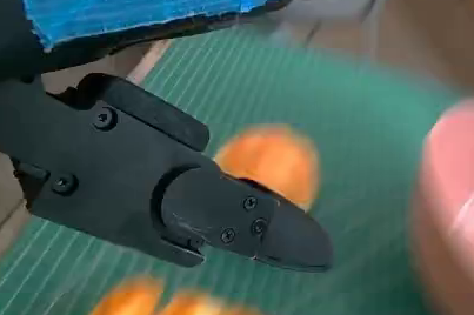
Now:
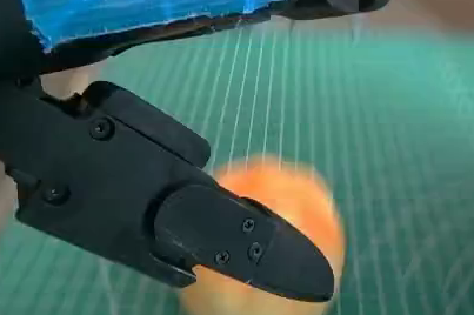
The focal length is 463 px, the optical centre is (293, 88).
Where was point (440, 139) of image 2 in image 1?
[398, 167]
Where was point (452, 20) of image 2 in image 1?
[454, 74]
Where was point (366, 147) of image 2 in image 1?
[346, 159]
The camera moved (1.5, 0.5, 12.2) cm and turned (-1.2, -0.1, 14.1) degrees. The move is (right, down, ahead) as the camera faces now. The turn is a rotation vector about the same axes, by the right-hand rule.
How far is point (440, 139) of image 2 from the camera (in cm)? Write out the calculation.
Same point in image 1: (398, 167)
Lens distortion: small
With the camera's turn undone = (398, 167) rotated by (1.2, 0.1, -14.1) degrees = (413, 129)
Parallax in x = 413 - 440 = -27 px
Pixels from centre = 413 - 293 = 120 px
Depth = (focal length * move right - pixels from centre * move ahead) / parallax = (463 * 1.5 - 120 * 12.2) / (-27) = (694.5 - 1464) / (-27) = -769.5 / (-27) = 28.5 cm
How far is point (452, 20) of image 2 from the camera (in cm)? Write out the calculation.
Same point in image 1: (454, 74)
Lens distortion: small
With the camera's turn undone = (454, 74) rotated by (1.2, 0.1, -14.1) degrees = (446, 25)
Parallax in x = 446 - 452 = -6 px, too small to triangulate
Depth by eye ≈ 186.1 cm
